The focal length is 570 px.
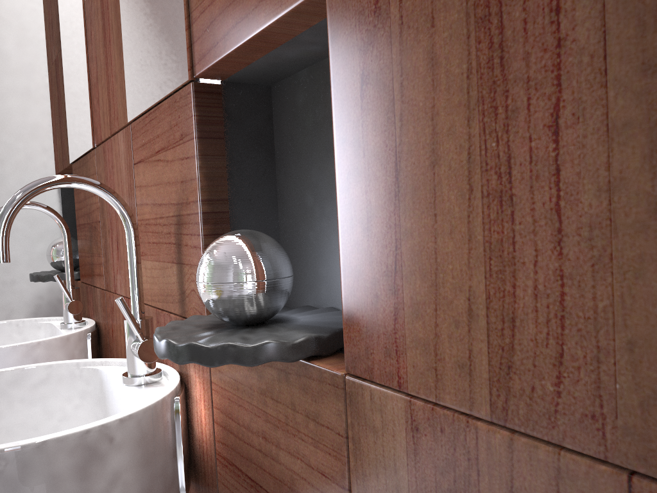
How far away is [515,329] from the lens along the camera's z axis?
0.33 m

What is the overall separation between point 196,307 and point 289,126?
0.91 feet

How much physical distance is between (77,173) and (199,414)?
925 mm

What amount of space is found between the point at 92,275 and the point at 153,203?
1.88ft

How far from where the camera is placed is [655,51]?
9.9 inches

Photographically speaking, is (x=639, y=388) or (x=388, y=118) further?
(x=388, y=118)

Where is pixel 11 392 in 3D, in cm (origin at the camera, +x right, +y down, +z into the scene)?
(-52, 24, 93)

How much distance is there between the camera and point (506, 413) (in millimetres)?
335

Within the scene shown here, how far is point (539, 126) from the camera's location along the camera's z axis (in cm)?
30

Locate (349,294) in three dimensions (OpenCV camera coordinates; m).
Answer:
(0.02, 0.04, 0.46)

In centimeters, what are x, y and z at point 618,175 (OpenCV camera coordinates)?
(14, -3, 27)

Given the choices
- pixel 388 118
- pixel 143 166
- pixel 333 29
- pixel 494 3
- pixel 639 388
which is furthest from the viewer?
pixel 143 166

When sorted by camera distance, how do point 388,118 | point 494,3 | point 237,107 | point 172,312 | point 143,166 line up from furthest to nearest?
point 143,166 > point 172,312 > point 237,107 > point 388,118 > point 494,3

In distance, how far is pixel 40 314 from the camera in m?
1.77

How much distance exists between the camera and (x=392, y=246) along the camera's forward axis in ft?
1.36

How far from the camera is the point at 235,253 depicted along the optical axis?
0.57 m

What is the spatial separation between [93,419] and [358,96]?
791mm

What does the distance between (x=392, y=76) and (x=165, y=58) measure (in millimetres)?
502

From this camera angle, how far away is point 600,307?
0.92 ft

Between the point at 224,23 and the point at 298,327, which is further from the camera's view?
the point at 224,23

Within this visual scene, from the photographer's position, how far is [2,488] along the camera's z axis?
1.91 feet

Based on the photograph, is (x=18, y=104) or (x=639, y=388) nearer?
(x=639, y=388)

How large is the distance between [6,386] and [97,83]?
0.63 m
